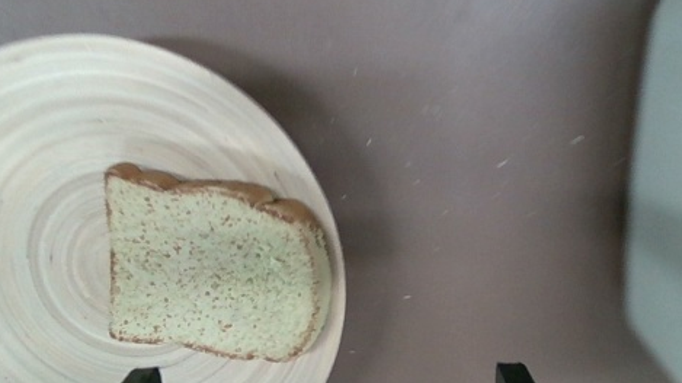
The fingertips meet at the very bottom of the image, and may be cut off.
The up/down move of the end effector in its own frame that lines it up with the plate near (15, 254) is 2.2 cm down.
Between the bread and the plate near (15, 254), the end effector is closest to the bread.
